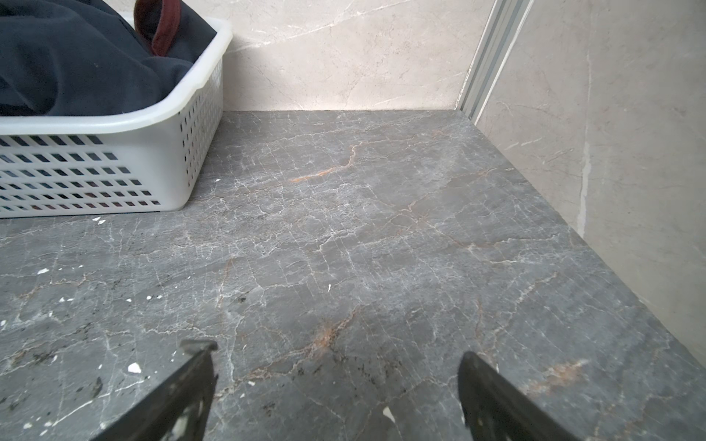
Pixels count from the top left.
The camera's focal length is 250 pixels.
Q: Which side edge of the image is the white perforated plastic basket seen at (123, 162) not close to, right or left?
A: right
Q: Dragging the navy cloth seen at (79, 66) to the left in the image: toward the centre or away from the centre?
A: away from the centre
